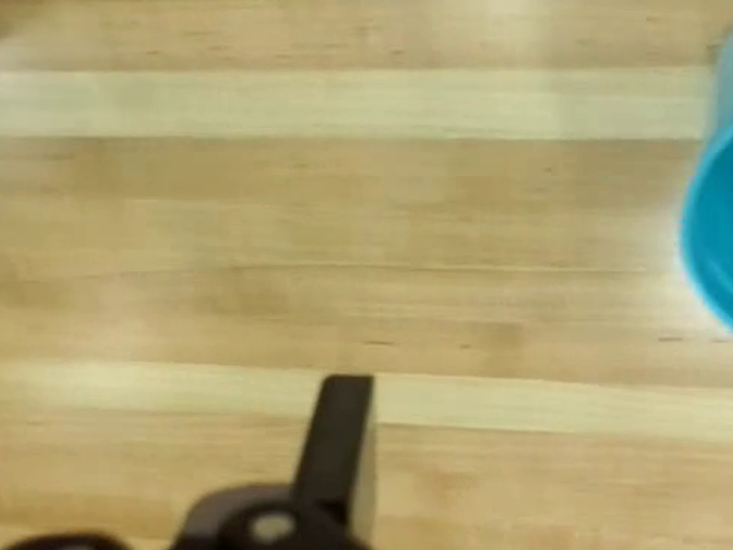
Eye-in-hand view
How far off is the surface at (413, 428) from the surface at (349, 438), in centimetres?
33.7
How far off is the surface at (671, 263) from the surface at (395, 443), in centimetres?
14.8
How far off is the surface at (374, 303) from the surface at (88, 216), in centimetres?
12.1
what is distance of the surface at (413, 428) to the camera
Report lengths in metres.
0.467
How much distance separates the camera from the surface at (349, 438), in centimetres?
13.4
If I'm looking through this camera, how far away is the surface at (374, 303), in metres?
0.441
